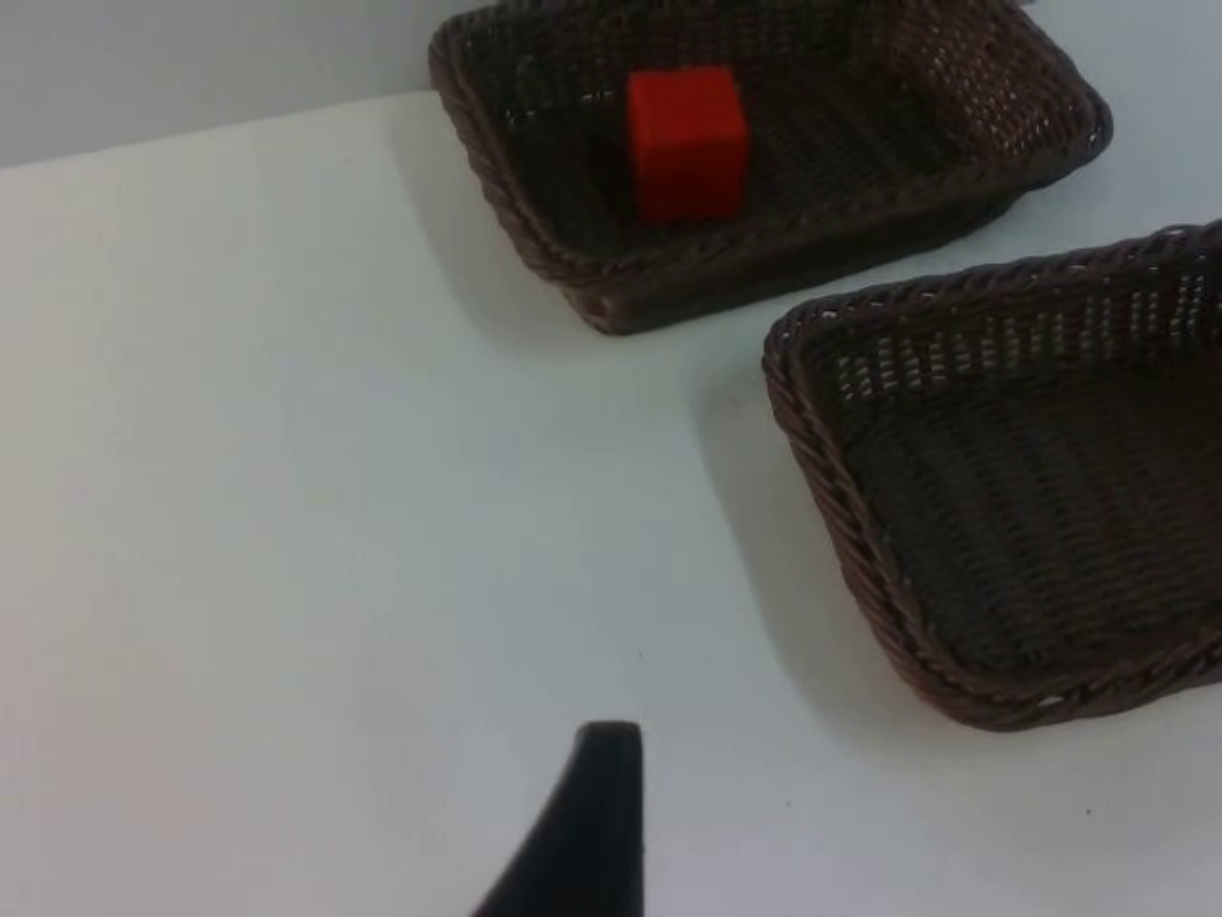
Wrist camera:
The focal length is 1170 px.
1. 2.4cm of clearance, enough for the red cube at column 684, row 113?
nope
